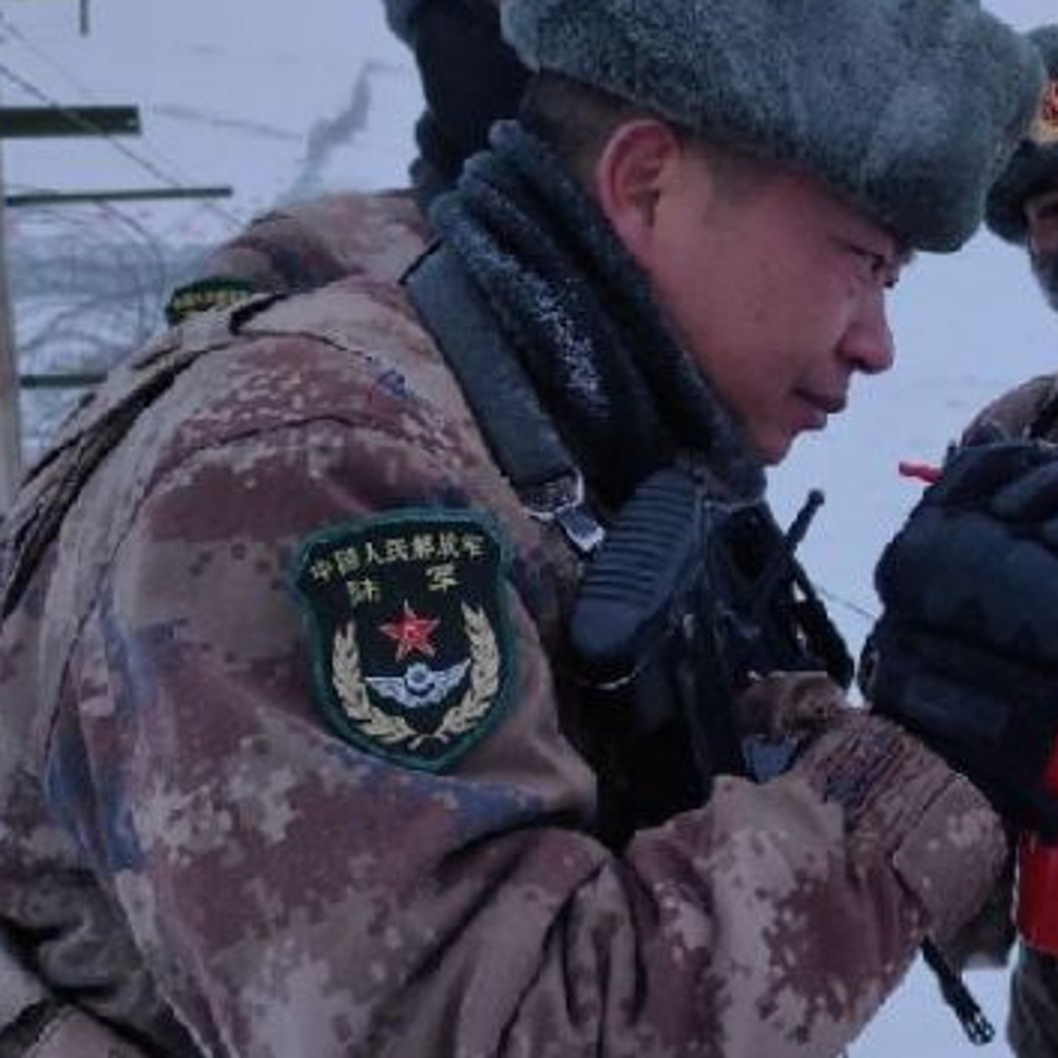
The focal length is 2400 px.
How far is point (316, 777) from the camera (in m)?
1.059
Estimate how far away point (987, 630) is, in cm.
124.7
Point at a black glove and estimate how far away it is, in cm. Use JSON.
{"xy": [1002, 615], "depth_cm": 124.7}
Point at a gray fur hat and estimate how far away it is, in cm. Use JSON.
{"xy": [780, 28], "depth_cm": 125.7}
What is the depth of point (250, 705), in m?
1.064
